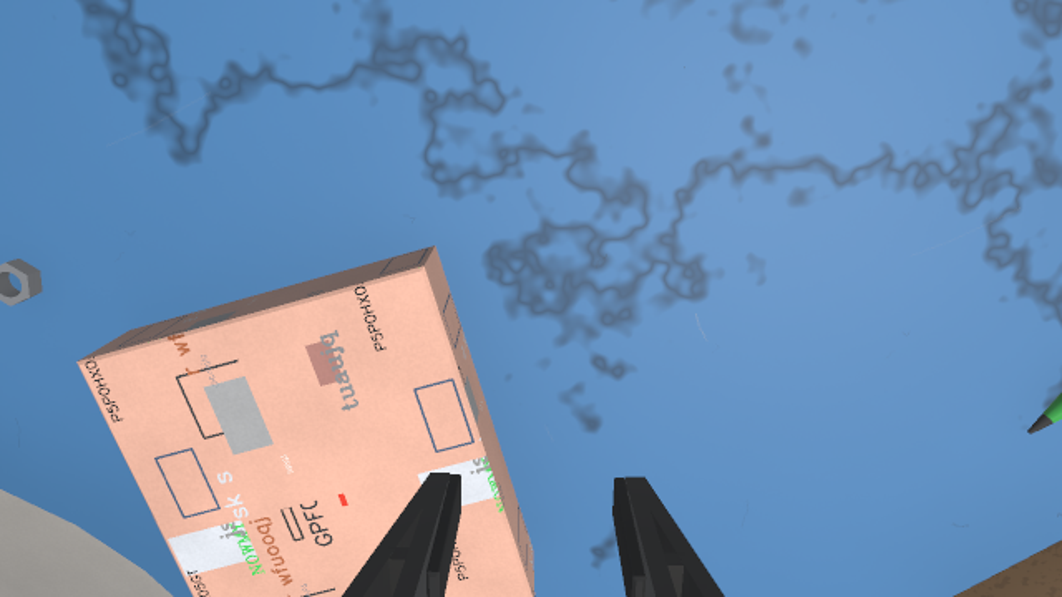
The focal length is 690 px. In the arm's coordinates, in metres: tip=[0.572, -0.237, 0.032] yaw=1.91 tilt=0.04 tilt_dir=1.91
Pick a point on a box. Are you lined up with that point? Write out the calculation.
Box: pixel (312, 433)
Where the gripper would land: (530, 380)
Offset right in the image ≈ -0.051 m
Offset up in the image ≈ -0.004 m
Image right, in the arm's axes = (cos(yaw), sin(yaw)) = (cos(1.91), sin(1.91)) = (-0.333, 0.943)
Image up, in the arm's axes = (-sin(yaw), cos(yaw)) = (-0.943, -0.333)
Move = offset right × image right + offset up × image up = -0.051 × (-0.333, 0.943) + (-0.004) × (-0.943, -0.333) = (0.021, -0.047) m
Target = tip + move = (0.572, -0.237) + (0.021, -0.047) = (0.593, -0.284) m
Distance to move = √(0.021² + (-0.047)²) = 0.051 m
Lined up (within 0.02 m)? 0.051 ≥ 0.02, so no
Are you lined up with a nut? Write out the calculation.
Nut: pixel (25, 277)
Where the gripper would land: (530, 380)
Offset right in the image ≈ -0.124 m
Offset up in the image ≈ 0.028 m
Image right, in the arm's axes = (cos(yaw), sin(yaw)) = (cos(1.91), sin(1.91)) = (-0.333, 0.943)
Image up, in the arm's axes = (-sin(yaw), cos(yaw)) = (-0.943, -0.333)
Move = offset right × image right + offset up × image up = -0.124 × (-0.333, 0.943) + 0.028 × (-0.943, -0.333) = (0.015, -0.126) m
Target = tip + move = (0.572, -0.237) + (0.015, -0.126) = (0.587, -0.363) m
Distance to move = √(0.015² + (-0.126)²) = 0.127 m
Lined up (within 0.02 m)? 0.127 ≥ 0.02, so no
